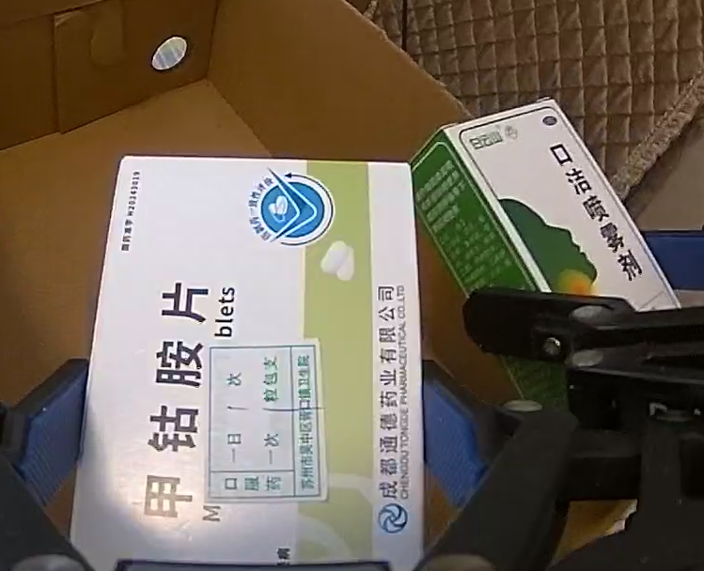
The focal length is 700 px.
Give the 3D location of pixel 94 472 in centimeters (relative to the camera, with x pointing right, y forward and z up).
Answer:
(-5.0, 13.0, -3.9)

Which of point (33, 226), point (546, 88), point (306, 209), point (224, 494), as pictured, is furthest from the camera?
point (546, 88)

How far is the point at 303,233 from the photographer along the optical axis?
0.154m

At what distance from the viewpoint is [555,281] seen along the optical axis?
0.190 m

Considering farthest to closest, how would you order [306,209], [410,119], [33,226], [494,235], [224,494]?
[33,226]
[410,119]
[494,235]
[306,209]
[224,494]

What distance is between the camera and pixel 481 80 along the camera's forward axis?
76.0 cm

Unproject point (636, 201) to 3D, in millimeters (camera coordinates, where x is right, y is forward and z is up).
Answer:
(322, 738, 86)

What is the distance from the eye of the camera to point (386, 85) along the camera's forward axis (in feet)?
1.009

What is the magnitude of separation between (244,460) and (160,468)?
0.055 ft

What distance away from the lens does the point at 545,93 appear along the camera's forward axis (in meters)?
0.697

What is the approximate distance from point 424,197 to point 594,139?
1.717 feet

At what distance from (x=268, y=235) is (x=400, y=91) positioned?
0.562 feet

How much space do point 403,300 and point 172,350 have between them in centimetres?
5.0

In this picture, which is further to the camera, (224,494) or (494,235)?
(494,235)

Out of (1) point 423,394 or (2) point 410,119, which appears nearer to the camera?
(1) point 423,394

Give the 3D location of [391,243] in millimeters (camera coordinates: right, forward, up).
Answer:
(9, 156, 9)

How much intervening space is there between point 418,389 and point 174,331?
0.052 meters

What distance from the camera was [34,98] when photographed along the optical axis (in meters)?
0.341

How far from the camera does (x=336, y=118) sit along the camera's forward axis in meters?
0.347

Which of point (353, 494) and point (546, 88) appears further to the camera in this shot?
point (546, 88)

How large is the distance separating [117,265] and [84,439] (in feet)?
0.129

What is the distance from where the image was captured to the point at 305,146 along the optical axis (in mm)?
380

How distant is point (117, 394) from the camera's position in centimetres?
13.7
